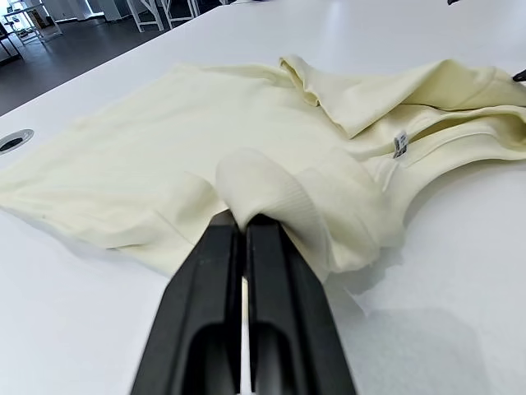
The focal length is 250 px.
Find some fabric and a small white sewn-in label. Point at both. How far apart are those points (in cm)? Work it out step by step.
Fabric: pixel (289, 143), depth ≈ 24.0 cm
Small white sewn-in label: pixel (400, 140), depth ≈ 18.4 cm
Offset across the image ≈ 7.7 cm
Depth offset = 24.0 - 18.4 = 5.6 cm
Distance = sqrt(offset across the image^2 + depth offset^2) = sqrt(7.7^2 + 5.6^2) = 9.5 cm
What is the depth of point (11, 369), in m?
0.14
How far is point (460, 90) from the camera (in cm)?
20.3
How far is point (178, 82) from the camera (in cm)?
38.8
